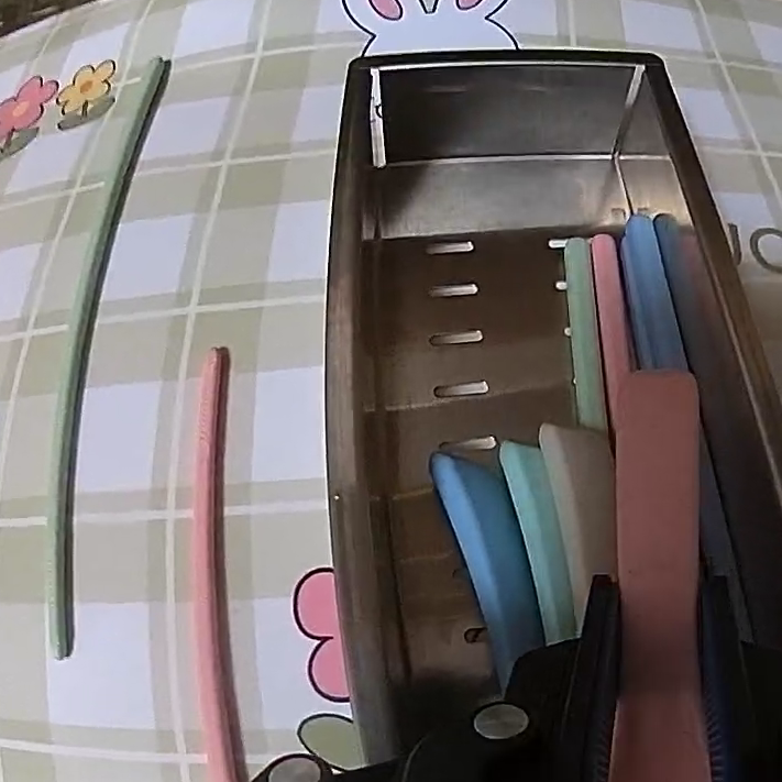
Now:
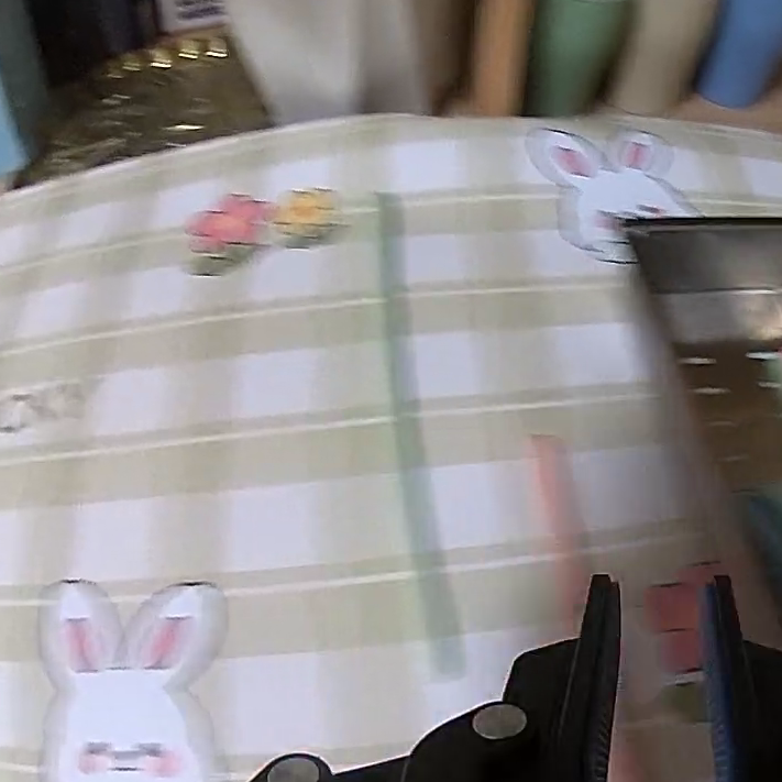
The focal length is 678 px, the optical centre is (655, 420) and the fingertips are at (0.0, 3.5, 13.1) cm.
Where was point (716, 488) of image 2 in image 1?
[349, 425]
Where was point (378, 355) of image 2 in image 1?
[87, 250]
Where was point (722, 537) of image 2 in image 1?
[352, 497]
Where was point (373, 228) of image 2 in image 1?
[136, 100]
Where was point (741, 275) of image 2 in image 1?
[554, 133]
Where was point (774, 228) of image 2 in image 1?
[607, 67]
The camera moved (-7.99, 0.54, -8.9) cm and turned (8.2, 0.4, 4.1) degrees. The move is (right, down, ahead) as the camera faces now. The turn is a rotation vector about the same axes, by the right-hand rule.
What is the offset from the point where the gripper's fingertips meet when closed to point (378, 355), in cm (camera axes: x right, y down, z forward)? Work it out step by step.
Same point in image 1: (87, 250)
Lens distortion: too large to triangulate
Estimated depth ≈ 25.1 cm
Right of the camera ≈ -10.9 cm
Down from the camera ≈ -2.5 cm
Offset = (right, down, depth) − fingertips = (-10.9, -2.5, 25.1) − (0.0, 3.5, 13.1) = (-10.9, -6.0, 12.0) cm
If I closed now, would that point be between the fingertips? no
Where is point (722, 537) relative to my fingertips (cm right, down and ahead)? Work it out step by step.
Same point in image 1: (352, 497)
Lens distortion: large, but it has little effect on this depth
Without the rotation = (352, 497) rotated by (-8.2, -0.4, -4.1) degrees = (347, 621)
Disparity in x = 347 − 722 = -375 px
Pixels from centre = 347 − 655 = -308 px
Depth = (focal length × move right − pixels from centre × move ahead) / disparity = (678 × (-7.99) − (-308) × (-8.9)) / (-375) = (-5417.22 − 2741.2) / (-375) = -8158.42 / (-375) = 21.8 cm
Right of the camera = (x − centre x) × depth / focal length = (722 − 655) × 21.8 / 678 = 2.2 cm
Down from the camera = (y − centre y) × depth / focal length = (537 − 420) × 21.8 / 678 = 3.8 cm
Offset = (right, down, depth) − fingertips = (2.2, 3.8, 21.8) − (0.0, 3.5, 13.1) = (2.2, 0.3, 8.7) cm
If I closed now, would that point be between the fingertips? no
